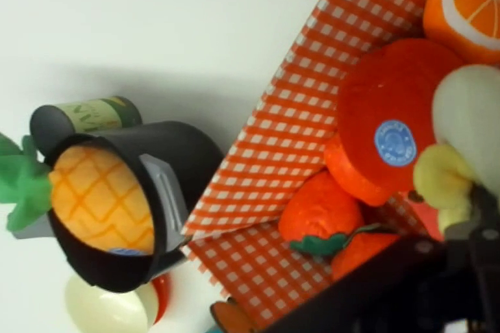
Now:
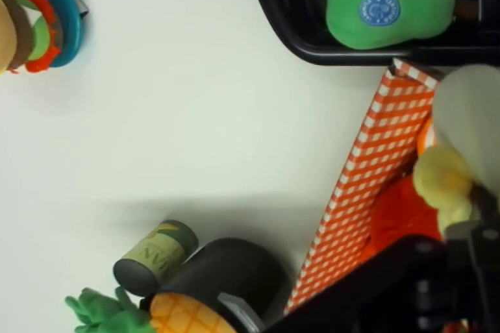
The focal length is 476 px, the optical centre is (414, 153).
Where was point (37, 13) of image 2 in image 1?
out of view
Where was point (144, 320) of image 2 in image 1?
[42, 172]
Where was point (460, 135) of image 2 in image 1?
moved
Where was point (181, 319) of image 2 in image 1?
[87, 175]
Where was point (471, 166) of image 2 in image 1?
moved
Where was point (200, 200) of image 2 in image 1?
[160, 78]
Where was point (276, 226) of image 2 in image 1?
[237, 122]
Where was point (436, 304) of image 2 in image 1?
on the gripper
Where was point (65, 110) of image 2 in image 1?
out of view
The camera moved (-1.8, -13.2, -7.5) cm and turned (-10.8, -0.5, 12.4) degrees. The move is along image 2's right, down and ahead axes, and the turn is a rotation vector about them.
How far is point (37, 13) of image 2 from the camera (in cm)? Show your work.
Match in image 1: out of view, so can't triangulate
Depth by eye: about 36.3 cm
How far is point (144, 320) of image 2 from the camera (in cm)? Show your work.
Match in image 1: (42, 172)
Lens distortion: small
Without the rotation = (42, 172) rotated by (10.8, 0.5, -12.4) degrees = (54, 161)
Shift in y = 161 - 320 = -159 px
Pixels from centre = 161 - 153 = 8 px
Depth = (focal length * move down - pixels from centre * move ahead) / shift = (476 * (-13.2) - 8 * (-7.5)) / (-159) = (-6283.2 - (-60)) / (-159) = -6223.2 / (-159) = 39.1 cm
